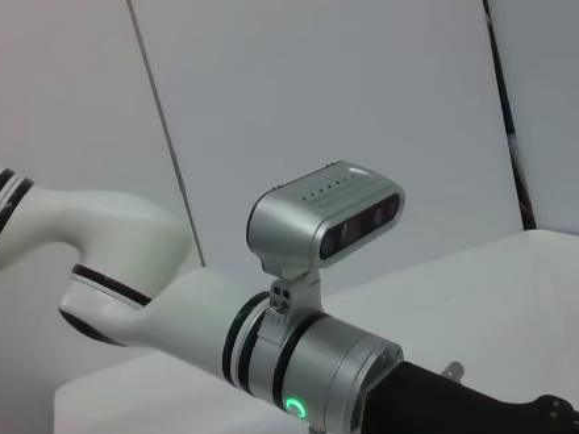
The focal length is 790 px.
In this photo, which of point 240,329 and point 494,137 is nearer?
point 240,329

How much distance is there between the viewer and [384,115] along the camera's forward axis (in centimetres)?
91.2

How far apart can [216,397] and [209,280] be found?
0.810 feet

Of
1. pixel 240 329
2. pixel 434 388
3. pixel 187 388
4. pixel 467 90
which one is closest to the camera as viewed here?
pixel 434 388

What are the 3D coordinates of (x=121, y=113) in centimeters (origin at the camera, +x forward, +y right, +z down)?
(82.5, -17.0, -10.5)

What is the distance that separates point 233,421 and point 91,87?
0.373 m

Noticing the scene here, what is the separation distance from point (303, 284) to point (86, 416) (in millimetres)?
386

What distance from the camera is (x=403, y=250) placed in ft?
3.099

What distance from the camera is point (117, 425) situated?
0.689m

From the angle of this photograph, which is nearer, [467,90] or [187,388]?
[187,388]

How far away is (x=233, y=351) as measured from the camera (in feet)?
1.454

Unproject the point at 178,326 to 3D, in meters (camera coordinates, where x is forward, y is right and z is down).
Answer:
(0.461, -0.064, 0.063)

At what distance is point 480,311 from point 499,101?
0.322 metres

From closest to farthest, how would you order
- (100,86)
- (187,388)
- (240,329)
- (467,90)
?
(240,329) → (187,388) → (100,86) → (467,90)

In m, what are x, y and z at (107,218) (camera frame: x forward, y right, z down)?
(0.490, -0.110, 0.001)

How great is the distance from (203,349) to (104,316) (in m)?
0.065

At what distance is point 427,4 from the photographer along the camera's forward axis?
0.906 metres

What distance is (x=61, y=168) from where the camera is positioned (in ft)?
2.677

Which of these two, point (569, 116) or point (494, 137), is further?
point (494, 137)

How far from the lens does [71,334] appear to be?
837 millimetres

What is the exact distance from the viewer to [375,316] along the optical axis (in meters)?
0.806

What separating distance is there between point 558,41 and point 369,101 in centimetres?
21.3

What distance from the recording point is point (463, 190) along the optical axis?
0.957 m
